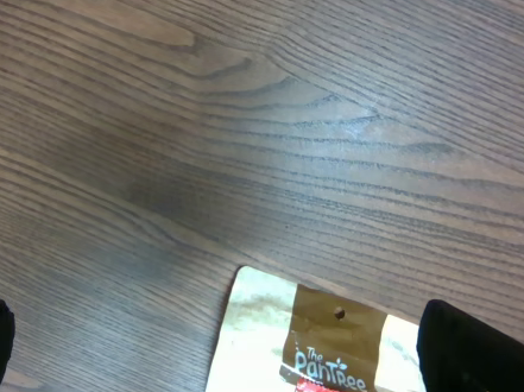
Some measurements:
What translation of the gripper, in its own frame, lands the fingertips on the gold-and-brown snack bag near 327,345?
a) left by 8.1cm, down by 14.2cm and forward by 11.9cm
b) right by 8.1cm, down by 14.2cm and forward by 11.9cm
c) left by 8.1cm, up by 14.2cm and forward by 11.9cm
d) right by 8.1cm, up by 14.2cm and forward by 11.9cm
b
